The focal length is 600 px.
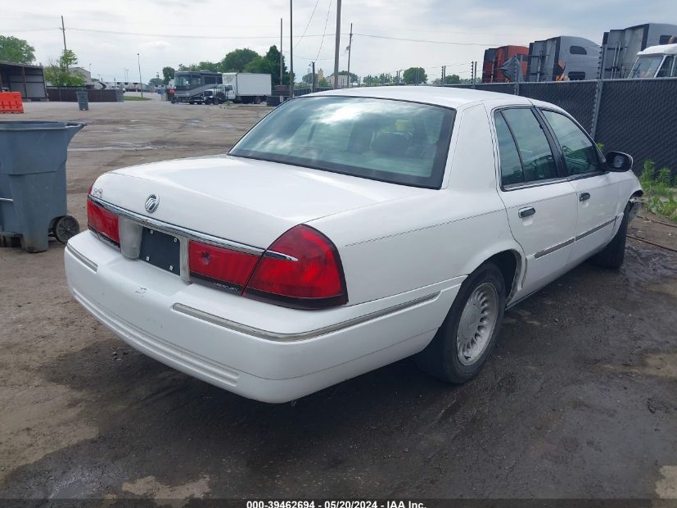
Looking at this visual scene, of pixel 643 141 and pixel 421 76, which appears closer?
pixel 643 141

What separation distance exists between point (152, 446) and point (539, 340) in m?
2.74

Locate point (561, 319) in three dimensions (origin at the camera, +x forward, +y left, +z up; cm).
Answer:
(466, -174, -52)

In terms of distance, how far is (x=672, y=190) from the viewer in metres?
10.0

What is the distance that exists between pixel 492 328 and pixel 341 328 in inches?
59.3

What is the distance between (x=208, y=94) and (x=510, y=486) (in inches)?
2404

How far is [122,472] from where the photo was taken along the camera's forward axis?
2.66 meters

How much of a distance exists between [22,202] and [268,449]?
4.13 m

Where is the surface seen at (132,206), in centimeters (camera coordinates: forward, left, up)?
(293, 101, 23)

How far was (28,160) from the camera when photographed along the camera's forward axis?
219 inches

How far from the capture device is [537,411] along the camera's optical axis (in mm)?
3296

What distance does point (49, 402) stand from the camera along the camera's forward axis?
127 inches

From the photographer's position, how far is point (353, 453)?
2860mm

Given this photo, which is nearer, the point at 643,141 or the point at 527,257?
the point at 527,257

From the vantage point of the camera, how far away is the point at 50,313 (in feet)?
14.6

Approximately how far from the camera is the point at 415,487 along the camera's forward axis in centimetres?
262

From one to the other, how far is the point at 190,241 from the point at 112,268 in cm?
62

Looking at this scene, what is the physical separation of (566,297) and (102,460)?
155 inches

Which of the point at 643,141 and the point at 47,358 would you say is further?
the point at 643,141

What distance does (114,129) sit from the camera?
75.2 feet

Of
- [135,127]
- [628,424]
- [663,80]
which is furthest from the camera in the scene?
[135,127]

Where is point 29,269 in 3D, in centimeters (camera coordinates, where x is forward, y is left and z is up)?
(542, 280, -14)

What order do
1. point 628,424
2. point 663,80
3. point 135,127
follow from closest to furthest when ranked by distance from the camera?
point 628,424 < point 663,80 < point 135,127
